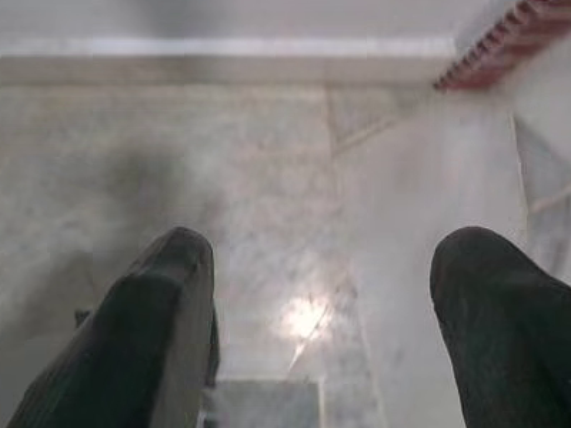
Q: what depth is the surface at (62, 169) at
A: The camera is 61.2 cm from the surface at (62, 169).
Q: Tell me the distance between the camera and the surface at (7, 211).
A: Depth: 60.5 cm.
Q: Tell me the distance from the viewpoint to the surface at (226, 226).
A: I'd estimate 62.1 cm.
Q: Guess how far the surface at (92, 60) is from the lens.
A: Close to 58.8 cm.
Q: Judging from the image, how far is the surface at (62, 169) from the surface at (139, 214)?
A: My estimate is 9.5 cm.
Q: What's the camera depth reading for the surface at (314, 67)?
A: Roughly 61.7 cm.
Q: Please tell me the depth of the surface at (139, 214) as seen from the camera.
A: Around 61.4 cm.
